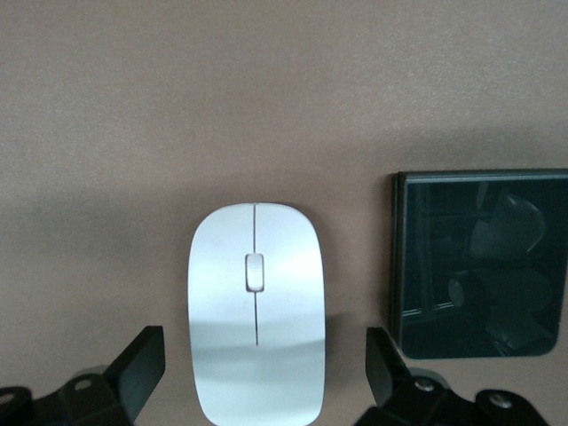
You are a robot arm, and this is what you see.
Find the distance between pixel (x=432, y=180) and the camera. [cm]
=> 14 centimetres
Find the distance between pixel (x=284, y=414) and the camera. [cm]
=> 15 centimetres
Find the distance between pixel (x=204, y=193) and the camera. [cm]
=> 15 centimetres
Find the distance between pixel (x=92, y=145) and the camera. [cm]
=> 15 centimetres
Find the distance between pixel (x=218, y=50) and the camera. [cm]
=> 14 centimetres
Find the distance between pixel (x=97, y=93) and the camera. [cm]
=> 15 centimetres
